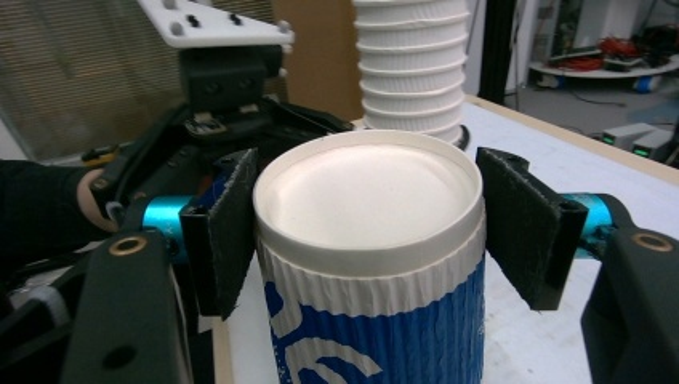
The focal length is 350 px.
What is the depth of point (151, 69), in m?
2.302
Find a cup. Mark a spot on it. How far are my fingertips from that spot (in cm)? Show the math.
Where the fingertips would meet: at (367, 211), depth ~ 11.2 cm
Cup: at (370, 213), depth ~ 8.8 cm
Forward = object depth - fingertip depth = 8.8 - 11.2 = -2.4 cm
Right of the fingertips ~ -0.1 cm
Down from the fingertips ~ -0.1 cm
Straight-line distance = sqrt(forward**2 + right**2 + down**2) = sqrt((-2.4)**2 + (-0.1)**2 + (-0.1)**2) = 2.4 cm
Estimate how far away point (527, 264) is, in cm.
8.2
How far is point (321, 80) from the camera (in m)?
1.937
